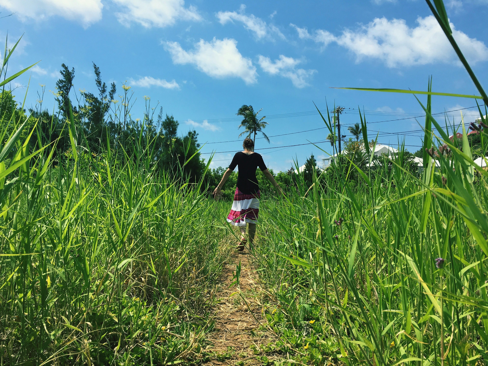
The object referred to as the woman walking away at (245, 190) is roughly 1.5 meters long.
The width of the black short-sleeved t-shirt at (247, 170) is 0.5 meters.
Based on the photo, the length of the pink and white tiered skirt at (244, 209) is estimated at 0.6 meters.
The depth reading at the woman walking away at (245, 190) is 4.8 meters.
